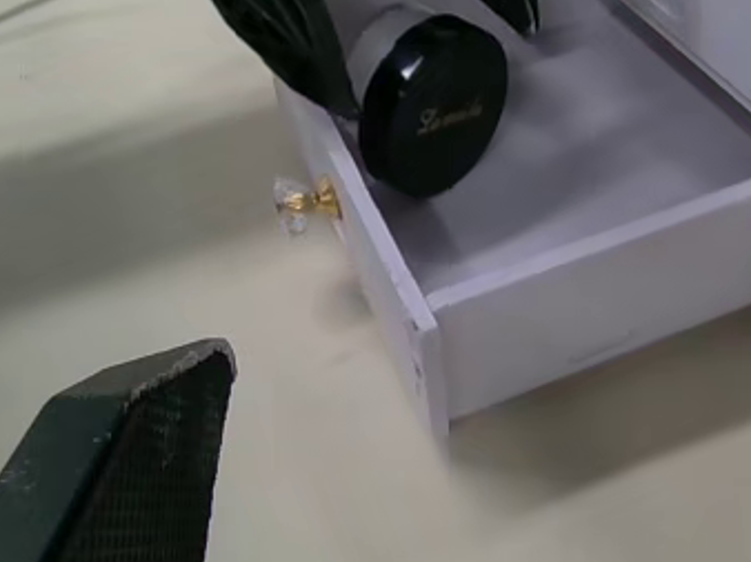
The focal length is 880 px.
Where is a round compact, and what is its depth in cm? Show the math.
Location: (427, 72)
Edge pixels: (386, 184), (453, 17)
Apparent span = √((453 - 386)² + (184 - 17)²) = 180 px
Real span ≈ 5.2 cm
Distance = focal length · real span / apparent span = 880 · 5.2 / 180 = 25.4 cm
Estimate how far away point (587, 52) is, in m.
0.330
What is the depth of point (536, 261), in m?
0.207
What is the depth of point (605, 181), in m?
0.290
